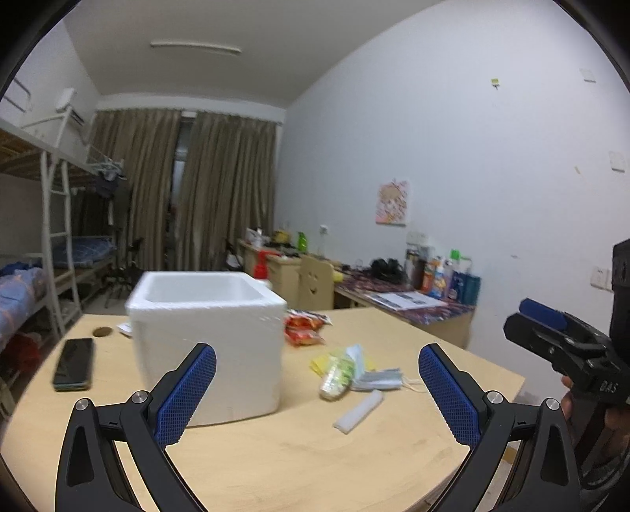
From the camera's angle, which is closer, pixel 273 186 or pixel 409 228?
pixel 409 228

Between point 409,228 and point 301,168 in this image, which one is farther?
point 301,168

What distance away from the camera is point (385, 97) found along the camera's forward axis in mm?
1525

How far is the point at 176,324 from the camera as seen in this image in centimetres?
20.0

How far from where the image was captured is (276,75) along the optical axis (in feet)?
8.045

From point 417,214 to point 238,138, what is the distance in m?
3.151

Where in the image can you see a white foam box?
(207, 339)

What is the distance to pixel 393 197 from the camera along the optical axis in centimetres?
155.1

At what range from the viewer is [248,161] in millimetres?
3409

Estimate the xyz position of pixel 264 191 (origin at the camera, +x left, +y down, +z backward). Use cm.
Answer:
(82.2, -129.5, -361.4)

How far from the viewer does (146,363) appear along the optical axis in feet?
0.612

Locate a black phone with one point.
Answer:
(74,364)

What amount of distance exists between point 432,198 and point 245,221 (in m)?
2.955

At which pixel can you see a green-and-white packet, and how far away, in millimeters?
(335, 374), 343 millimeters

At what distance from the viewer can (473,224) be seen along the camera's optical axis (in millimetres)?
1048

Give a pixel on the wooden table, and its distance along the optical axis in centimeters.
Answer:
(294,453), 21.9 centimeters

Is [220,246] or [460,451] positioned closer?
[460,451]

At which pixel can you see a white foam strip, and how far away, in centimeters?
(358,412), 29.3 centimeters

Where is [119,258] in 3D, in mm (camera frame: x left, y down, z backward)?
(2893, -229, -2671)

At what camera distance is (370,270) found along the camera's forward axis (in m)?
1.544

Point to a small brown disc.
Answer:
(102, 332)

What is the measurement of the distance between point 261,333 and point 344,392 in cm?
18.9

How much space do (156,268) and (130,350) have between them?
3.377m
